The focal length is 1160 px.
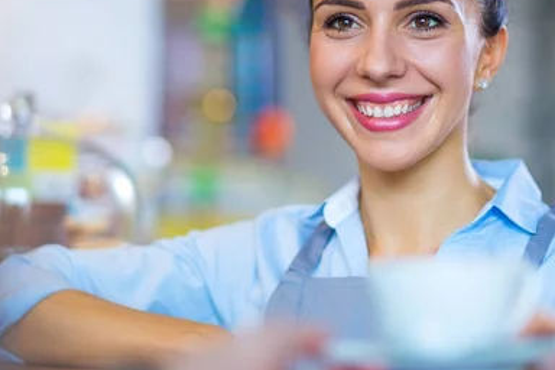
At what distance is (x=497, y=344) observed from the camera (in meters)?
0.69

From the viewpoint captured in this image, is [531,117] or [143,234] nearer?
[143,234]

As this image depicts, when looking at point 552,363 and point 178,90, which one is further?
point 178,90

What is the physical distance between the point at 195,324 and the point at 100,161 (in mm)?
523

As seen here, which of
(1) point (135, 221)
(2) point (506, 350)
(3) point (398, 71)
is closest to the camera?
(2) point (506, 350)

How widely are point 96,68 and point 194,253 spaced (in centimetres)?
128

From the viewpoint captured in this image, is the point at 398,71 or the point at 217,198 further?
the point at 217,198

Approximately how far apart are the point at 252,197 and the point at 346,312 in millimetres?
1910

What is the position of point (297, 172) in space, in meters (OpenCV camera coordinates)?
(0.06, -0.03, 3.27)

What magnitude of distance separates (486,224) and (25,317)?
49 centimetres

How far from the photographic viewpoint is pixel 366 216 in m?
1.32

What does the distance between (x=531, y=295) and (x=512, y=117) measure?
261 cm

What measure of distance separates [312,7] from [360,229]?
0.25m

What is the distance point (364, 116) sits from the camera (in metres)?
1.19

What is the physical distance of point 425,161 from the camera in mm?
1249

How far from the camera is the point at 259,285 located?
131cm

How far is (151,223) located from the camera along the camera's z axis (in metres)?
2.16

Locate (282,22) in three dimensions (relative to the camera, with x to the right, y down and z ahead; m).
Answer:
(0.01, -0.46, 3.23)

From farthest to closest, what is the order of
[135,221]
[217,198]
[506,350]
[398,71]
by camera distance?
[217,198], [135,221], [398,71], [506,350]

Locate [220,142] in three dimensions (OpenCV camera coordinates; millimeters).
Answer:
(-153, -114, 3099)

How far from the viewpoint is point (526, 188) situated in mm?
1254

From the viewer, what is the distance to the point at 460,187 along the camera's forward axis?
127cm

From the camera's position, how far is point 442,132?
1197 millimetres
